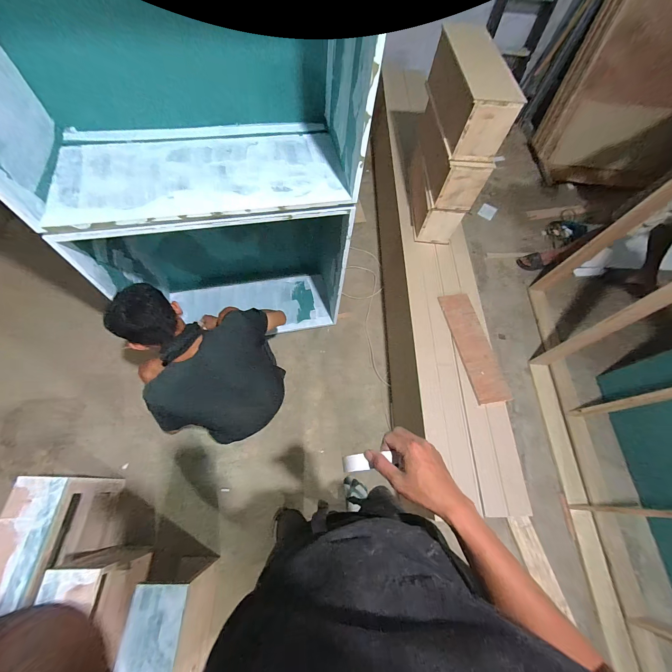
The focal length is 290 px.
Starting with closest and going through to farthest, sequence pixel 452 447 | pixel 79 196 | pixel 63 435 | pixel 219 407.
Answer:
pixel 79 196, pixel 452 447, pixel 219 407, pixel 63 435

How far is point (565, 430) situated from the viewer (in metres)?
1.611

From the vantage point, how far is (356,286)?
1.916 meters

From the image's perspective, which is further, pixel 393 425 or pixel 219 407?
pixel 393 425

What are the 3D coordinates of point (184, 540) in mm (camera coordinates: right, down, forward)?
(-658, 888, 1279)

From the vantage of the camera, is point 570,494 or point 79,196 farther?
point 570,494

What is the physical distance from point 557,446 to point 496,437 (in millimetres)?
775

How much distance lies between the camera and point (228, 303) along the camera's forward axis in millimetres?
1826

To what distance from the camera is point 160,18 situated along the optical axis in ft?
2.960

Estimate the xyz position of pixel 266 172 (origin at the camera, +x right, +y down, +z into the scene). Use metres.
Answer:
(-0.233, -0.549, 0.988)

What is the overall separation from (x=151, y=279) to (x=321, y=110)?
48.67 inches

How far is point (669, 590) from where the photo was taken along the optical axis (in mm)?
1280

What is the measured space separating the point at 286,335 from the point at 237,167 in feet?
3.119

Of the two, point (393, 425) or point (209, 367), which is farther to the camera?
point (393, 425)

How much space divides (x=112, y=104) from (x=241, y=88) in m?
0.431

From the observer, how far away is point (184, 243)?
1611mm

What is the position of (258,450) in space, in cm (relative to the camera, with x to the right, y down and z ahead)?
(-38.6, 56.8, 146.8)

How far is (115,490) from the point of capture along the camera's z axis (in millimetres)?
1351

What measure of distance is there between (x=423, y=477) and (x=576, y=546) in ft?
5.165

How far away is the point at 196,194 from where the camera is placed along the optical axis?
0.902 m

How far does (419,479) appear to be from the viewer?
0.401 meters

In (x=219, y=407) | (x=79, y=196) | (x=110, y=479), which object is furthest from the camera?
(x=110, y=479)

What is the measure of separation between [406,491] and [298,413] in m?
1.191
